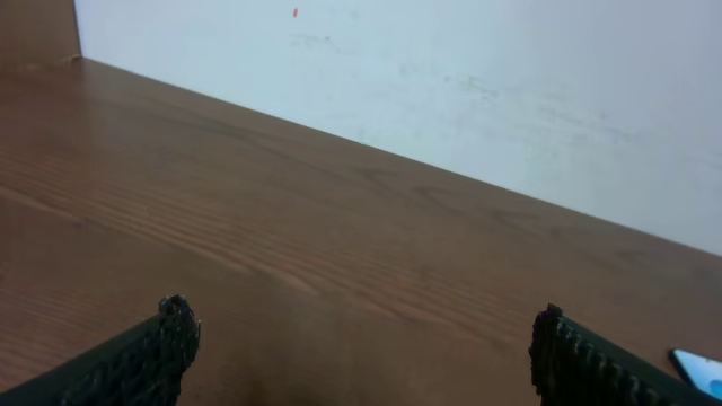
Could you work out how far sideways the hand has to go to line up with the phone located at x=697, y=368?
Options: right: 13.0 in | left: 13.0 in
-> right: 13.0 in
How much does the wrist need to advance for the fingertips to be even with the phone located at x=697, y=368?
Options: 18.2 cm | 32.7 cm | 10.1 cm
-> 18.2 cm
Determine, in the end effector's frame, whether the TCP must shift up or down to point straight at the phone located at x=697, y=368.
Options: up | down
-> down
